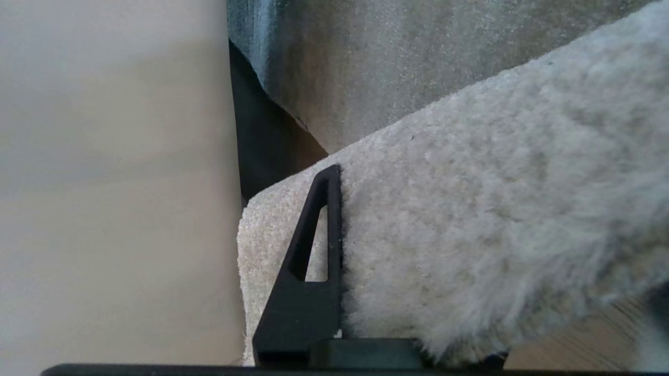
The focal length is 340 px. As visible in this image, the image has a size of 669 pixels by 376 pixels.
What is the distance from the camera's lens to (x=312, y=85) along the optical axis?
392 millimetres

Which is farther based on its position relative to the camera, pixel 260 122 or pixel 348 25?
pixel 260 122

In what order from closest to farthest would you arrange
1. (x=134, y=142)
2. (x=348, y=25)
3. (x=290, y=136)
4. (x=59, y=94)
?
(x=59, y=94)
(x=134, y=142)
(x=348, y=25)
(x=290, y=136)

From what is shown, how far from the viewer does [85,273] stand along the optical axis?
26.9 cm

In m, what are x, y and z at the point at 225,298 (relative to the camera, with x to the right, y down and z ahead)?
(-0.145, 0.142, 0.436)

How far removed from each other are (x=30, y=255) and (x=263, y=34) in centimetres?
34.7

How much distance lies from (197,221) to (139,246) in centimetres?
5.1

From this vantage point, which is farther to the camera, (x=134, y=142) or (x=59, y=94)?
(x=134, y=142)

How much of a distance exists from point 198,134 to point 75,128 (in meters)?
0.075

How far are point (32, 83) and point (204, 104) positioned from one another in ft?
0.303

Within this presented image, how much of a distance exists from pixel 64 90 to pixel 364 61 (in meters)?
0.227

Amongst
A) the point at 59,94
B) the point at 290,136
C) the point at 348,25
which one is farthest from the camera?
the point at 290,136

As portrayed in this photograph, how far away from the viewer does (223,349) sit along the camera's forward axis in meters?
0.532

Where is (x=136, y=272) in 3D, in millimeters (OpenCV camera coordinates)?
(-182, 76, 302)

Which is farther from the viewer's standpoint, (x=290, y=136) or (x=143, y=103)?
(x=290, y=136)

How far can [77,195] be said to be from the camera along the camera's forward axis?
0.740 feet

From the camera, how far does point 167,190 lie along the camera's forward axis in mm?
266

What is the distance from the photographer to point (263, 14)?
0.426 meters

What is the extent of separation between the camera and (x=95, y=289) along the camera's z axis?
28.5 cm

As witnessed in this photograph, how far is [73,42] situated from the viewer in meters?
0.175

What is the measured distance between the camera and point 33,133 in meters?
0.190

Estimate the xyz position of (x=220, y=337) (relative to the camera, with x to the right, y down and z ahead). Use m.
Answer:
(-0.172, 0.220, 0.496)

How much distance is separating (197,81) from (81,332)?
26.4 cm
